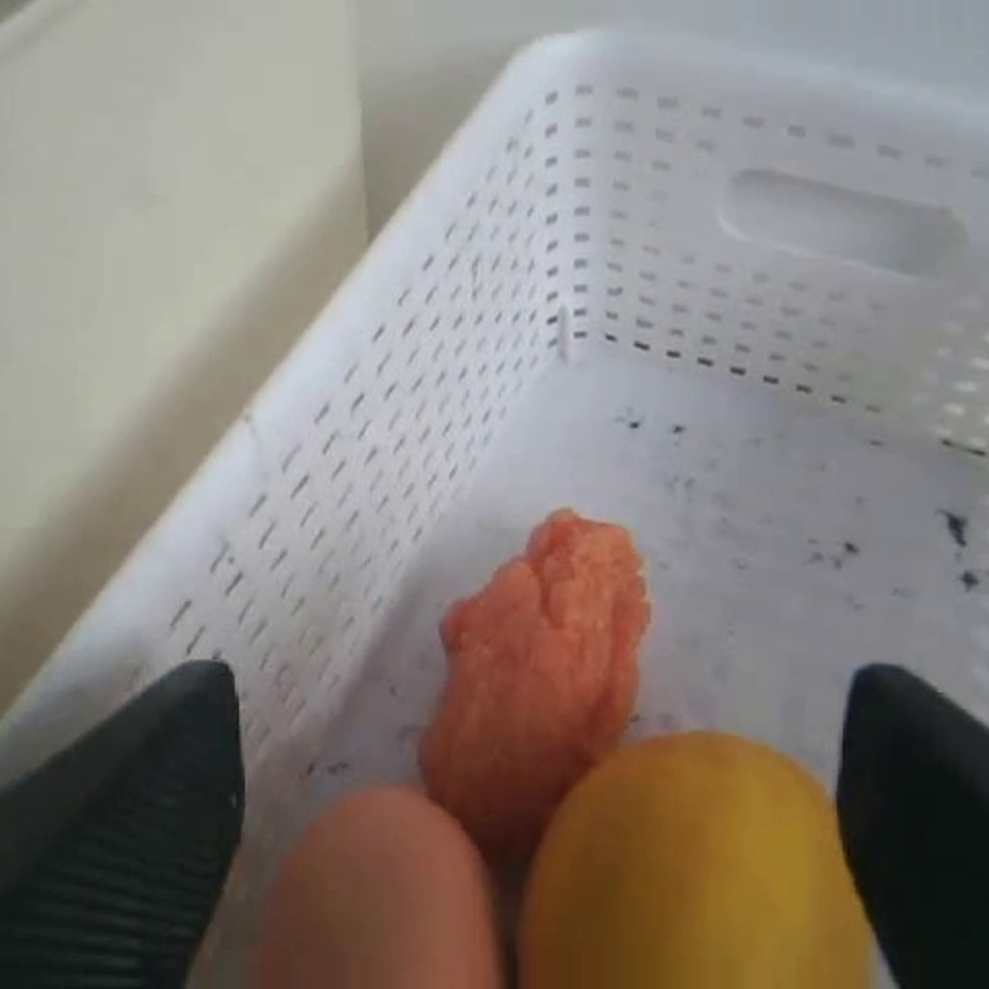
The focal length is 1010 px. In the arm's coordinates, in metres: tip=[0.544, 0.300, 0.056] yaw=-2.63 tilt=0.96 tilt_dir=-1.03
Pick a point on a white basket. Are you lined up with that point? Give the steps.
White basket: at (400, 474)
Going straight down, the gripper lands at: (548, 838)
Error right in the image ≈ -0.029 m
Error up in the image ≈ 0.070 m
Image right, in the arm's axes = (cos(yaw), sin(yaw)) = (cos(-2.63), sin(-2.63)) = (-0.872, -0.490)
Image up, in the arm's axes = (-sin(yaw), cos(yaw)) = (0.490, -0.872)
Move = error right · image right + error up · image up = -0.029 · (-0.872, -0.490) + 0.070 · (0.490, -0.872) = (0.060, -0.047) m
Target = tip + move = (0.544, 0.300) + (0.060, -0.047) = (0.604, 0.253) m
Length of the move = √(0.060² + (-0.047)²) = 0.076 m
Lined up (within 0.02 m)? 0.076 ≥ 0.02, so no
